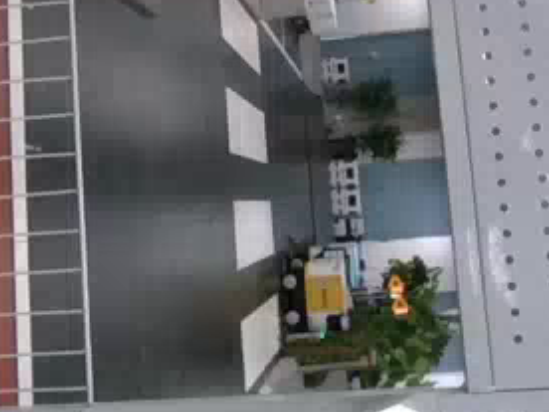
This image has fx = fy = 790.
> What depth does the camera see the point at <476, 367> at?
0.498 metres
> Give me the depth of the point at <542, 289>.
0.493 metres
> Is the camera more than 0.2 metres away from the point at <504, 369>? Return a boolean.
true
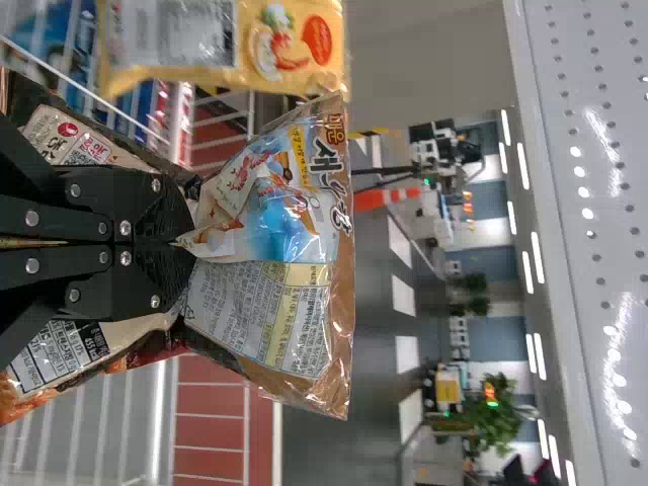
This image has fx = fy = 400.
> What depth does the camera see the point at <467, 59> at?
1.870 metres
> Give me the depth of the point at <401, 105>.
2.164 metres
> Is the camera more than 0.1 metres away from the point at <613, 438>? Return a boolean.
true
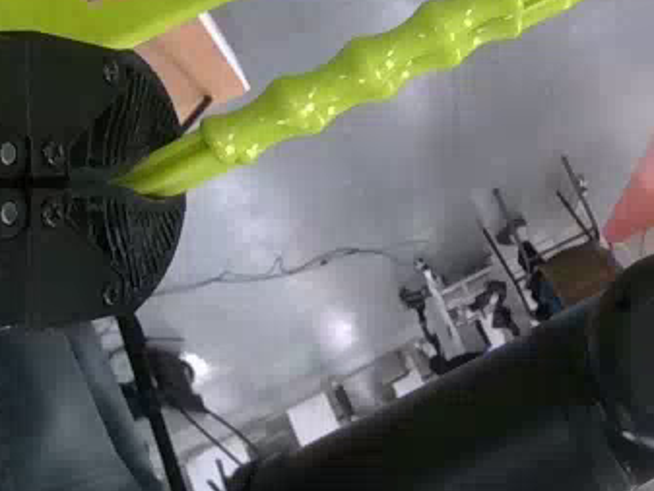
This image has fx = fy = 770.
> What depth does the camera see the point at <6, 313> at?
0.136 metres
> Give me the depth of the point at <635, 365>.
0.274 metres
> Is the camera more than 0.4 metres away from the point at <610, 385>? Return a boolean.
false
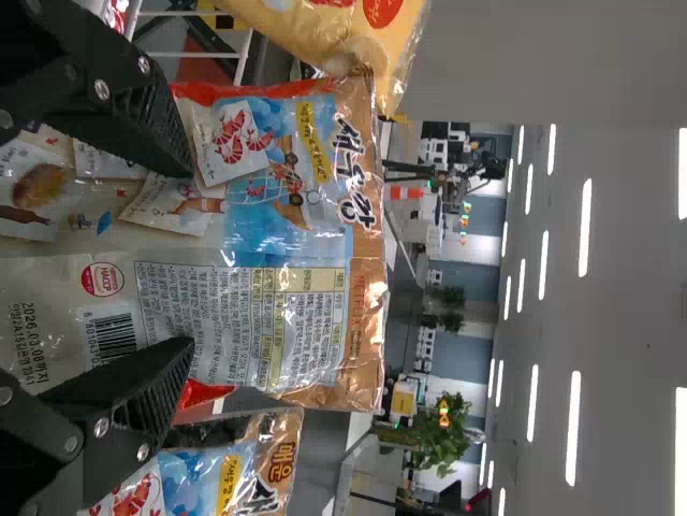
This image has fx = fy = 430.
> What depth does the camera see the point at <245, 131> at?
0.162 metres
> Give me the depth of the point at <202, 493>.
0.148 metres
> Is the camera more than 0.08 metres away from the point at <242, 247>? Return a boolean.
true
